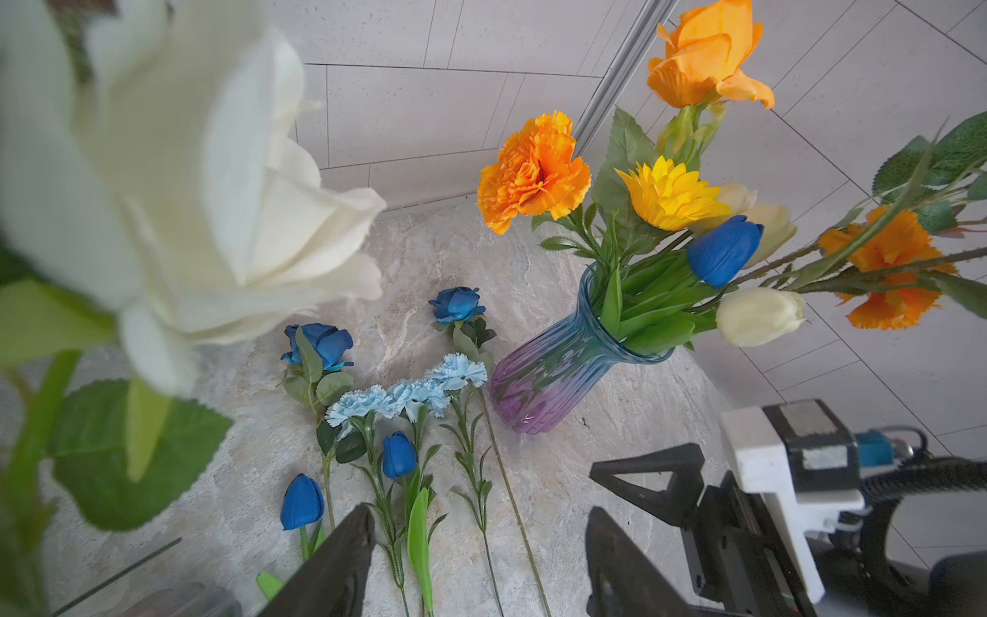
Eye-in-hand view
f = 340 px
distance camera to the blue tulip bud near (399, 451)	13.8 in
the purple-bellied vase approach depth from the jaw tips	9.5 in
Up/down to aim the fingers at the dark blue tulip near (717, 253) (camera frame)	up
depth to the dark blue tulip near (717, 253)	8.9 in
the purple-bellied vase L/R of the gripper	right
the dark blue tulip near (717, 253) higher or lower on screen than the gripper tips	higher
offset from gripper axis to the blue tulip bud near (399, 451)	left 3.4 in, down 7.2 in
